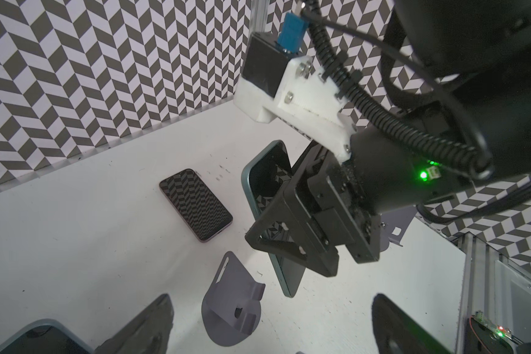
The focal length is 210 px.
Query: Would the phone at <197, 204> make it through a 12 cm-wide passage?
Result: Yes
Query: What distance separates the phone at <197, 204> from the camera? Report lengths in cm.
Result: Looks like 38.8 cm.
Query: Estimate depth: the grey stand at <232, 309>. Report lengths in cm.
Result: Depth: 23.6 cm.
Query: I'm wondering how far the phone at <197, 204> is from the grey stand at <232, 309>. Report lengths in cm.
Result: Around 20.2 cm.
